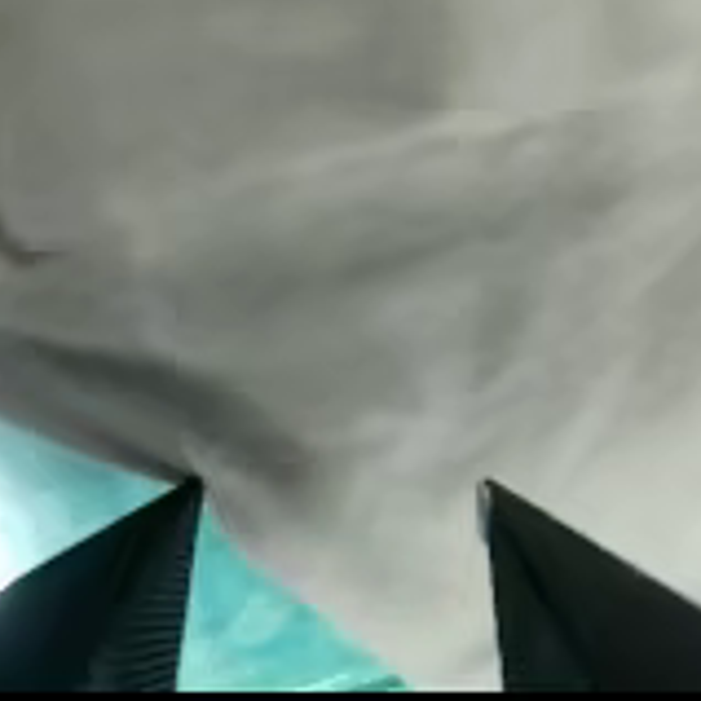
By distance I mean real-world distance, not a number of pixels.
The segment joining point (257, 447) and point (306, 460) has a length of 0.8 centimeters.
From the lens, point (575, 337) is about 16.2 centimeters away.
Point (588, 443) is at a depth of 17.6 centimeters.
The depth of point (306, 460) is 15.9 centimeters.
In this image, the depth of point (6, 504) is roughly 14.7 centimeters.
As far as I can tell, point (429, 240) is 14.4 centimeters from the camera.
